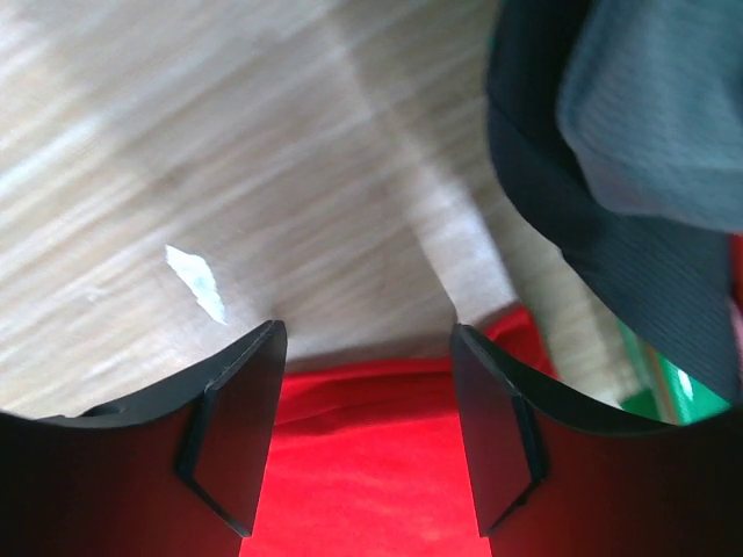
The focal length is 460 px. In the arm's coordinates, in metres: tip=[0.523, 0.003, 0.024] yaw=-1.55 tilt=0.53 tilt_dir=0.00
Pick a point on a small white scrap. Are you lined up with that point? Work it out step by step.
Small white scrap: at (192, 269)
Going straight down, the gripper lands at: (364, 328)
Gap right in the picture ~ -0.055 m
Gap up in the picture ~ 0.022 m
Picture right, in the arm's axes = (cos(yaw), sin(yaw)) = (cos(-1.55), sin(-1.55)) = (0.021, -1.000)
Picture up, in the arm's axes = (-sin(yaw), cos(yaw)) = (1.000, 0.021)
Move = gap right * picture right + gap up * picture up = -0.055 * (0.021, -1.000) + 0.022 * (1.000, 0.021) = (0.021, 0.055) m
Goal = tip + move = (0.523, 0.003) + (0.021, 0.055) = (0.544, 0.058) m
Length of the move = sqrt(0.021**2 + 0.055**2) = 0.059 m
Lined up (within 0.02 m)? 0.059 >= 0.02, so no
